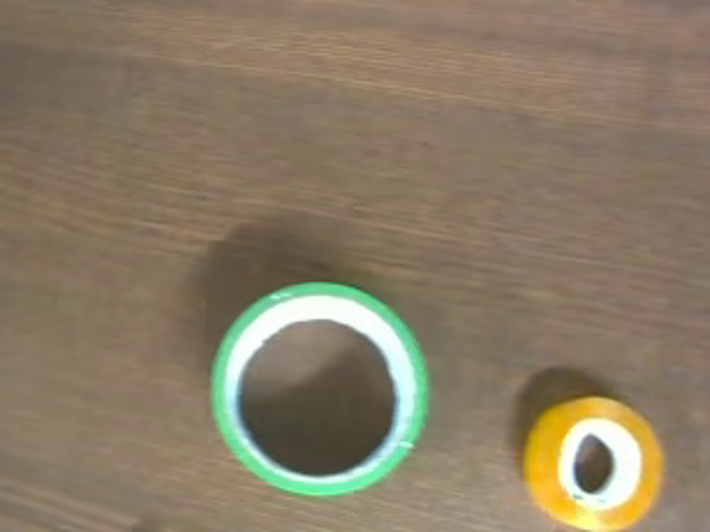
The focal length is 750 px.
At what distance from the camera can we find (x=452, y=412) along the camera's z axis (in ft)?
1.207

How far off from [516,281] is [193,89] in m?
0.193

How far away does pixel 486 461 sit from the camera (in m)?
0.364

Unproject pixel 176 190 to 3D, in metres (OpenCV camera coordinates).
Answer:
(-0.093, -0.040, 0.386)

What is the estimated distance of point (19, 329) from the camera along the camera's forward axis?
36.3cm

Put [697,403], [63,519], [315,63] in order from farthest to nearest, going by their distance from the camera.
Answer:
[315,63]
[697,403]
[63,519]

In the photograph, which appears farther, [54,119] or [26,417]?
[54,119]

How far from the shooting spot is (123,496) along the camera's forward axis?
1.140 ft

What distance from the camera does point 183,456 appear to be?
0.354 meters

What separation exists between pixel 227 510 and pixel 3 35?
28.9 cm

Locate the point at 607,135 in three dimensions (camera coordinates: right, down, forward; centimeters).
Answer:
(12.1, -6.4, 40.6)

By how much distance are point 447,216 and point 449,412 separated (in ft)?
0.318

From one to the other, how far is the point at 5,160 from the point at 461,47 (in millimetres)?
250

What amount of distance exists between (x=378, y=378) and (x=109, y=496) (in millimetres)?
143

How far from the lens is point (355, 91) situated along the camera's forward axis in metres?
0.405

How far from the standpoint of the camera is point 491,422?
0.368m

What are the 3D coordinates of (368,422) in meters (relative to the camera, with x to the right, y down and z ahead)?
(0.006, 0.075, 0.364)

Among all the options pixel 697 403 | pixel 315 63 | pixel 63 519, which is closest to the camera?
pixel 63 519

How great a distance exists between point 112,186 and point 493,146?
196mm

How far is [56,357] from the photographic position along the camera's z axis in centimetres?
36.1

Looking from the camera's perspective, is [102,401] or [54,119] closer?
[102,401]

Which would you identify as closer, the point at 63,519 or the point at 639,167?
the point at 63,519

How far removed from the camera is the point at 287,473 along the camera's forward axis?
30.8 centimetres
